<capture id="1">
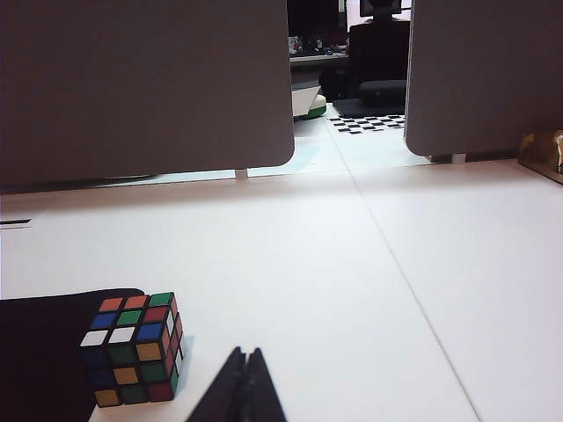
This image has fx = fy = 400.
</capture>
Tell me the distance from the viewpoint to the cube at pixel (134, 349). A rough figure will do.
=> 28 centimeters.
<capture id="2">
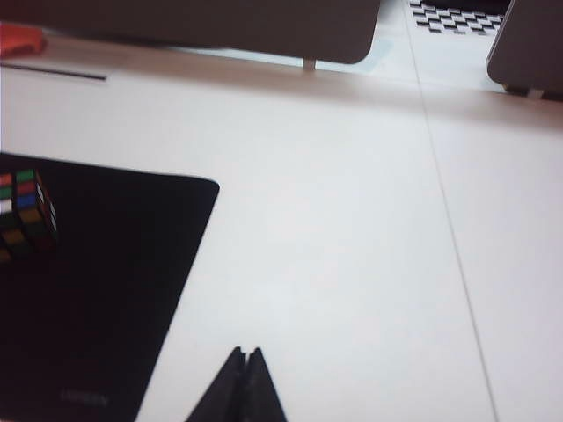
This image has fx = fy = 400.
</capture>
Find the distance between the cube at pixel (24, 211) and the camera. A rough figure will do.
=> 36 centimeters.
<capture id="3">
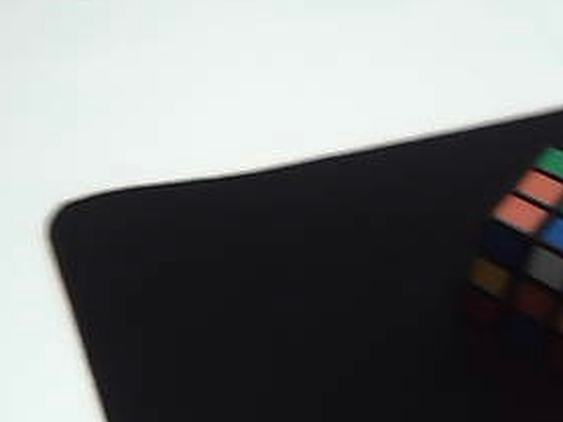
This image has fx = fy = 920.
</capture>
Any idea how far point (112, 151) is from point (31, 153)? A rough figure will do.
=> 4 centimeters.
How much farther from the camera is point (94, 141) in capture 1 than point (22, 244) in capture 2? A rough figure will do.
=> 32 centimeters.
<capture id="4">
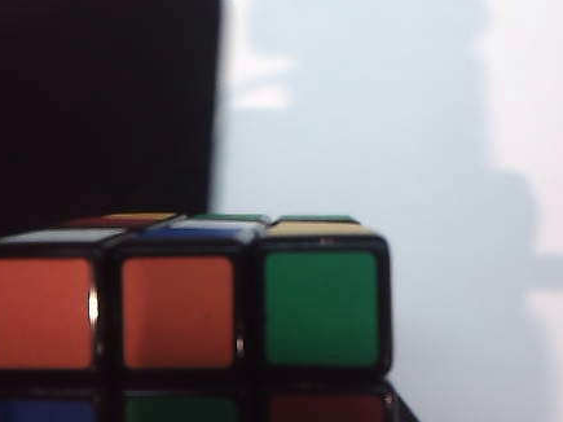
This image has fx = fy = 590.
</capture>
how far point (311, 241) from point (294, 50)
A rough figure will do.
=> 15 centimeters.
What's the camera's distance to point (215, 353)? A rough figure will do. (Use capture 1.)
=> 34 centimeters.
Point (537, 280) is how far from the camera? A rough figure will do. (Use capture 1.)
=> 41 centimeters.
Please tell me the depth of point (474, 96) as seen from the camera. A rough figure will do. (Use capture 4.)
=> 22 centimeters.
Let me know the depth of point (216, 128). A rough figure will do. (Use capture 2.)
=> 58 centimeters.
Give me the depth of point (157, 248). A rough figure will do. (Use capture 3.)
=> 41 centimeters.
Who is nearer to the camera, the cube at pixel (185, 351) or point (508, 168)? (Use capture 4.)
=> The cube at pixel (185, 351).
